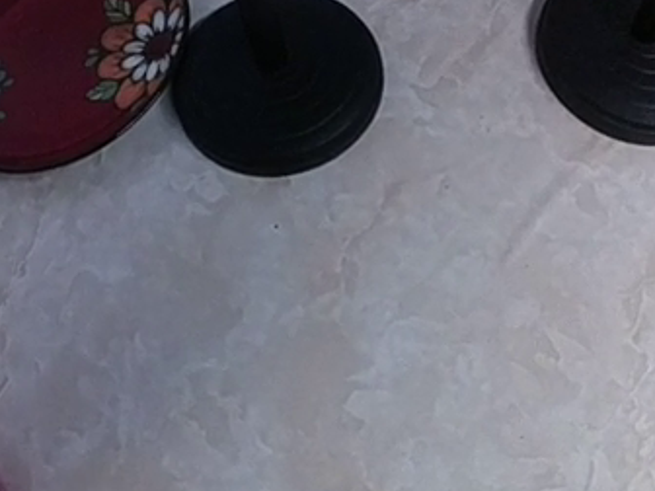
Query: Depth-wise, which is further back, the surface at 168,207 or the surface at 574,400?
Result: surface at 168,207
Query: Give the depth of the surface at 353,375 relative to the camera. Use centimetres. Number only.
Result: 30.6
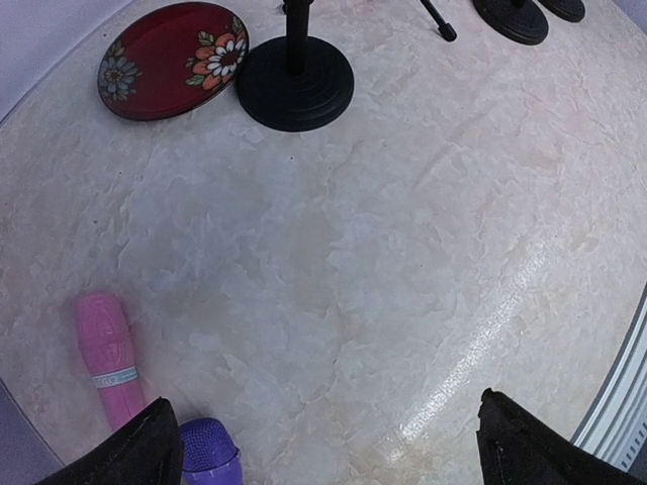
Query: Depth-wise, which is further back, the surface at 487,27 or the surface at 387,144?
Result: surface at 487,27
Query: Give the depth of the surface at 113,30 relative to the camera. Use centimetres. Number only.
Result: 32.0
